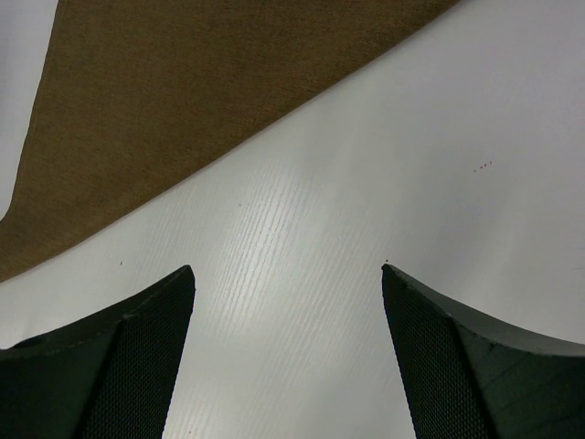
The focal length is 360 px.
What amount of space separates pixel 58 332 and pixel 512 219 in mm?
277

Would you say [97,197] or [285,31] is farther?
[97,197]

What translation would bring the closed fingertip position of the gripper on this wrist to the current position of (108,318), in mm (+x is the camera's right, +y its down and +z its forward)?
(-45, 4, -58)

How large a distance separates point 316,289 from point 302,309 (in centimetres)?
2.2

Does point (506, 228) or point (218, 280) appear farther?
point (218, 280)

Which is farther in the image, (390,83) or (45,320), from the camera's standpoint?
(45,320)

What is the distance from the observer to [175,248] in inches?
13.56

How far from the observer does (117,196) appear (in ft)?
1.178

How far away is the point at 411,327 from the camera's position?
11.1 cm

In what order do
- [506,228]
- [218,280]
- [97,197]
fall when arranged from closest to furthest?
[506,228] → [218,280] → [97,197]

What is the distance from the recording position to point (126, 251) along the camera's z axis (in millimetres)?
363

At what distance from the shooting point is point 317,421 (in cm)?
30.3

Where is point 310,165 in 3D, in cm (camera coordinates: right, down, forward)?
(1.6, -4.6, 30.2)

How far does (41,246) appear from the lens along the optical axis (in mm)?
382

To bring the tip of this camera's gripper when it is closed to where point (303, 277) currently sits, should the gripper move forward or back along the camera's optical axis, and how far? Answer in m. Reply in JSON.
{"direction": "forward", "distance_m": 0.156}

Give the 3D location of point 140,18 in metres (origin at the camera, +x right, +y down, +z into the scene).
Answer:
(-0.151, -0.202, 0.354)

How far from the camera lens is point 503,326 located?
85mm

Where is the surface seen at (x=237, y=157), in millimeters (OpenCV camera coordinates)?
(-48, -56, 323)

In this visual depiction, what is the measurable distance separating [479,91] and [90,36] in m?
0.381

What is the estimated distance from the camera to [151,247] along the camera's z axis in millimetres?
353

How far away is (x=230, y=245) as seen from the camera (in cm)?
32.6

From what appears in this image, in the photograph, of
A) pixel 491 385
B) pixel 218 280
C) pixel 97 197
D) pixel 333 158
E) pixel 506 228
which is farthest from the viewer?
pixel 97 197

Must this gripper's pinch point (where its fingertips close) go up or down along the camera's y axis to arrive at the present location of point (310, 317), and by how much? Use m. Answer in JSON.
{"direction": "down", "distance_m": 0.062}

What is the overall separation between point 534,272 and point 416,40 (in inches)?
7.59

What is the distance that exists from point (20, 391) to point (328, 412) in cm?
29.1

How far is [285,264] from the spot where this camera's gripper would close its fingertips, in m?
0.162

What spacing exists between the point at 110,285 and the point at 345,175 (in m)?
0.267
